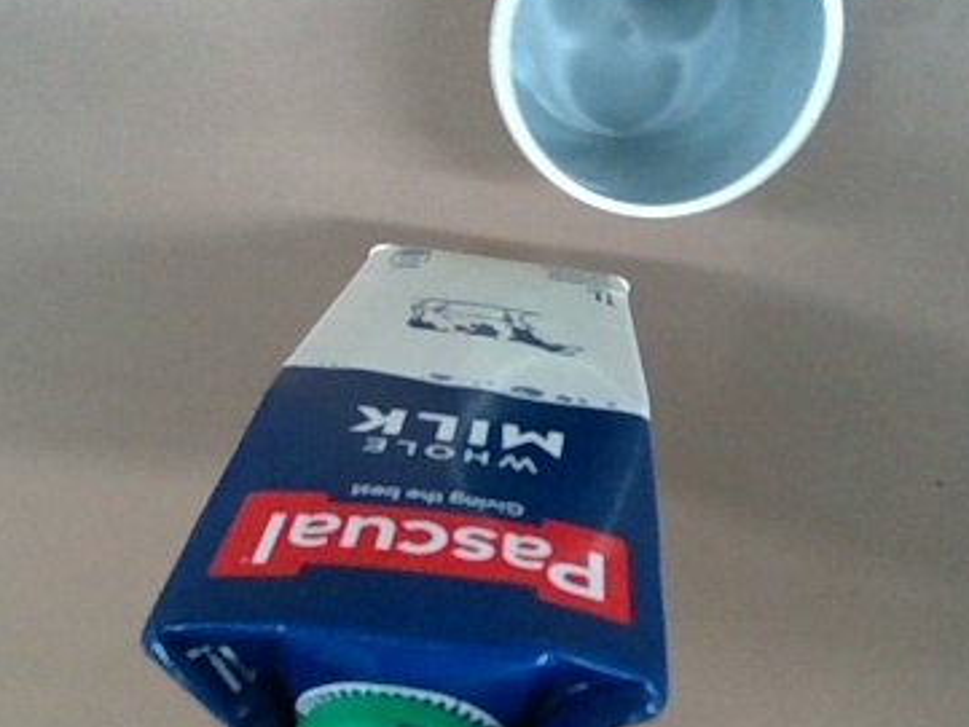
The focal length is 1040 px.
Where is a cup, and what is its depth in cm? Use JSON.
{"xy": [667, 20], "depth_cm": 32.9}
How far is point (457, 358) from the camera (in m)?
0.20
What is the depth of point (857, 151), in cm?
34.5
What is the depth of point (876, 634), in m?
0.42
